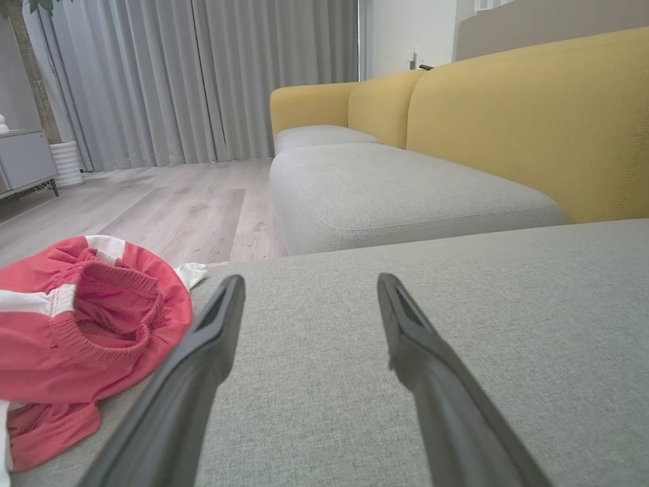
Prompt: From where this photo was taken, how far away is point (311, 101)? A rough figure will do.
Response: Around 2.74 meters.

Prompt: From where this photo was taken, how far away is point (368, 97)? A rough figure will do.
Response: Around 2.22 meters.

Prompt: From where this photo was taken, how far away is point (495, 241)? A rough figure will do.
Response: Around 0.44 meters.

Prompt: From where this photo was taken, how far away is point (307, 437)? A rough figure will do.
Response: Around 0.19 meters.

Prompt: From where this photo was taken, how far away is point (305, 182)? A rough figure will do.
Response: Around 0.95 meters.

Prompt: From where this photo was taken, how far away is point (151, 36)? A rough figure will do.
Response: Around 3.08 meters.

